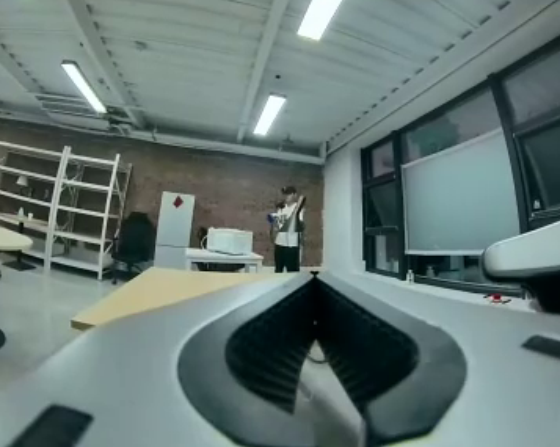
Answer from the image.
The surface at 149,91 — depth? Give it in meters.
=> 3.08
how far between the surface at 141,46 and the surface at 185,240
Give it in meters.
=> 2.82
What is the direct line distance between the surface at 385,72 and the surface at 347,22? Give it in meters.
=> 0.92
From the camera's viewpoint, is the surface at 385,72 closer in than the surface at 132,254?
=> yes
